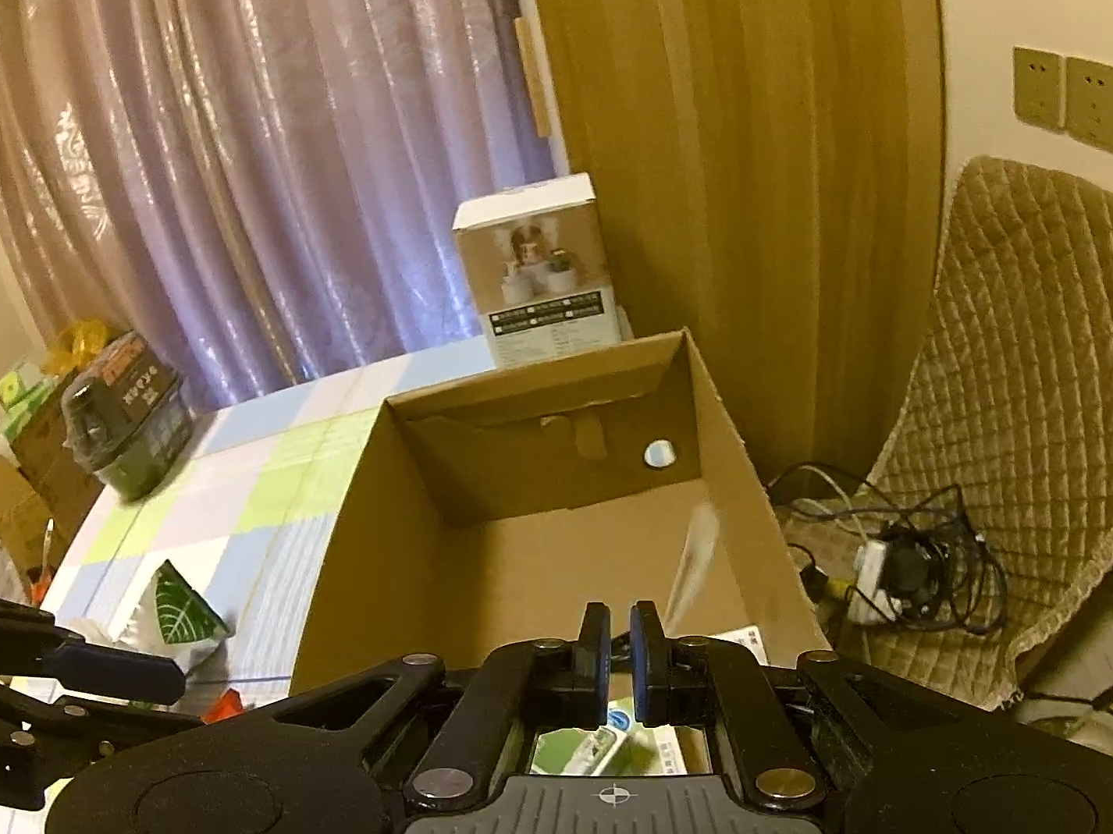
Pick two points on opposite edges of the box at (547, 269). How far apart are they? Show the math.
Real size ≈ 13.0 cm
Edges: (469, 287), (606, 256)
Size in the image = √((606 - 469)² + (287 - 256)²) = 140 px
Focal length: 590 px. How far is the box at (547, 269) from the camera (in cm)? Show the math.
Depth = focal length × real size / size in the image = 590 × 13.0 / 140 = 54.8 cm
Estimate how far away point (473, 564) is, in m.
0.425
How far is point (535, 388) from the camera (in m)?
0.381
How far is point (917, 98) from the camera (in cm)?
56.2
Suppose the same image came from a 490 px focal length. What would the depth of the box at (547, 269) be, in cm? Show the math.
Depth = focal length × real size / size in the image = 490 × 13.0 / 140 = 45.5 cm
